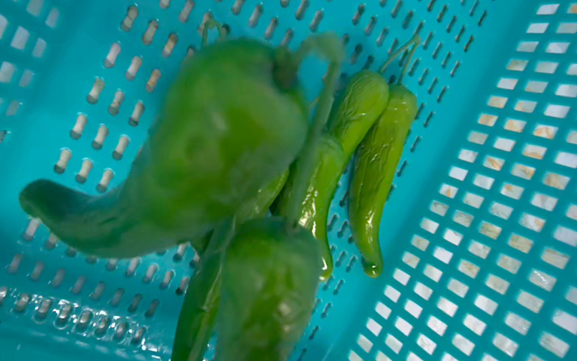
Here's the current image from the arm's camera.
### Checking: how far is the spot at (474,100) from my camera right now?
about 23.9 cm

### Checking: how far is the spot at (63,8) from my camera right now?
about 12.0 cm

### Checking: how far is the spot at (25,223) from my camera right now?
about 13.6 cm

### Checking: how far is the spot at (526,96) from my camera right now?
about 22.1 cm

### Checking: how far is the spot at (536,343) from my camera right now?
about 17.4 cm

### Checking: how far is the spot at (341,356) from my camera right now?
about 22.7 cm

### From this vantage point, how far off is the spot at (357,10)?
about 19.3 cm

